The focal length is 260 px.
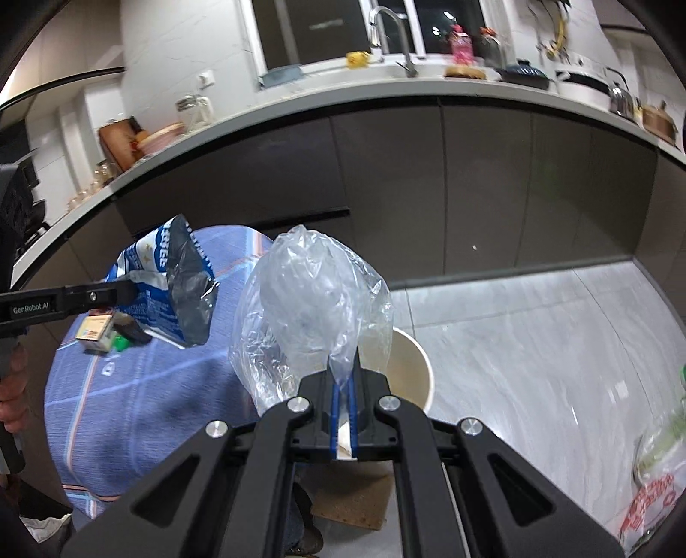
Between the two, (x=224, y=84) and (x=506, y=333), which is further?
(x=224, y=84)

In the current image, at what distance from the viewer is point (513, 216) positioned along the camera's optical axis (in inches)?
32.47

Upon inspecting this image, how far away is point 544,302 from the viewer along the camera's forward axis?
86.0 centimetres

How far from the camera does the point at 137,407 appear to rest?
19.3 cm

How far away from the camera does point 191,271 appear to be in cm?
13.7

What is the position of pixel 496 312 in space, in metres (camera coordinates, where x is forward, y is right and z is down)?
(0.894, 0.587, 0.104)

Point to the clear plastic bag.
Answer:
[313,309]

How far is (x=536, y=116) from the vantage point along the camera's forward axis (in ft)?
1.853

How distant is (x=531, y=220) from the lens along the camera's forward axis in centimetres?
82.2

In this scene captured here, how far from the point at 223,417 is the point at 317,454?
190 millimetres

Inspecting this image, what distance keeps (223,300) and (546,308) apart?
111.0 centimetres

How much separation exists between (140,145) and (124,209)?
41.4 cm

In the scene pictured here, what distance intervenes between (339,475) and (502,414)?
0.521 metres

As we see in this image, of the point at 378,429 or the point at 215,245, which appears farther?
the point at 215,245

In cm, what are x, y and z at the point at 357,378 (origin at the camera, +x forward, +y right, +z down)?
(9.1, 0.5, 3.4)

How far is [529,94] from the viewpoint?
51.6cm

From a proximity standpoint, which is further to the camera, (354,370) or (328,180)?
(328,180)

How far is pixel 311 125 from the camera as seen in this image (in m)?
0.685
